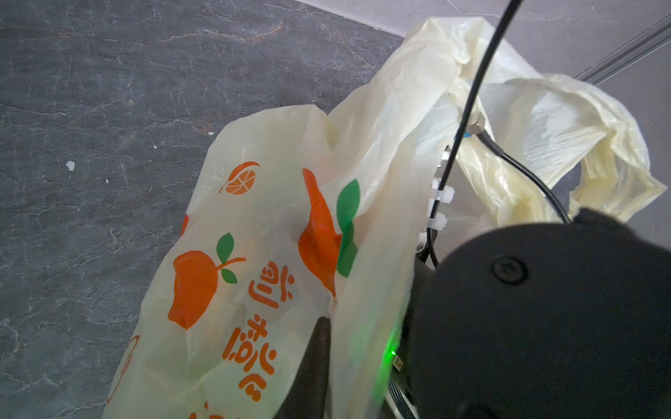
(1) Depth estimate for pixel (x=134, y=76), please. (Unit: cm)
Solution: Maybe 27.6 cm.
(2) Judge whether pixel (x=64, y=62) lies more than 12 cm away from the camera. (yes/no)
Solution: yes
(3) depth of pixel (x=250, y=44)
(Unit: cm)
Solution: Around 34.3 cm.
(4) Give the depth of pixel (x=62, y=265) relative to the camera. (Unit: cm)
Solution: I'd say 20.5 cm.
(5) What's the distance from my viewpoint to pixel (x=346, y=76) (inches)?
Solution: Roughly 15.1 in from the viewpoint.
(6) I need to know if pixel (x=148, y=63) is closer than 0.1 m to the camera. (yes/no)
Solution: no
